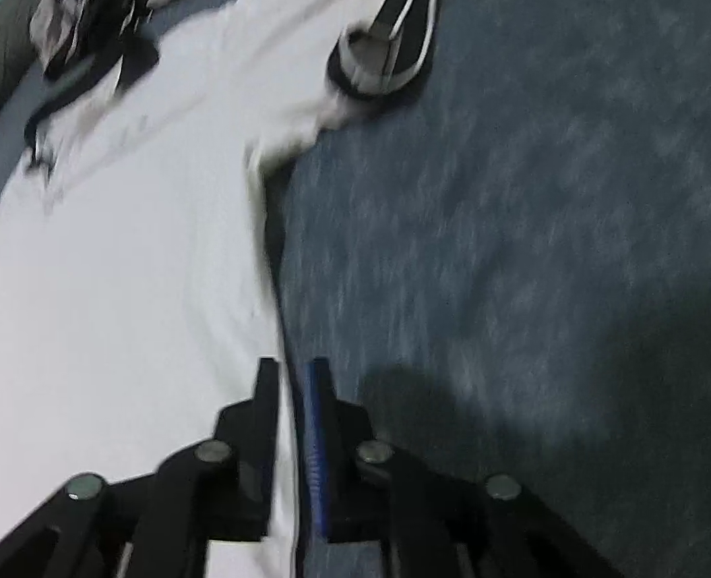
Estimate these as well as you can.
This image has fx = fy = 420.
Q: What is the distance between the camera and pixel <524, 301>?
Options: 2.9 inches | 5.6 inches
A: 5.6 inches
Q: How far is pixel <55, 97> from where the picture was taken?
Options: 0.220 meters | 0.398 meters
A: 0.398 meters
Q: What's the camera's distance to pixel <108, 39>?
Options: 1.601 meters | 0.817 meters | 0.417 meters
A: 0.417 meters
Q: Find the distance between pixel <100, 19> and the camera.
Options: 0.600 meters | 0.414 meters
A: 0.414 meters
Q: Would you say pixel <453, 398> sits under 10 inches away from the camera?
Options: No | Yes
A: Yes
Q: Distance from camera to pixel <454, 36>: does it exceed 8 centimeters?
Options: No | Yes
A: Yes
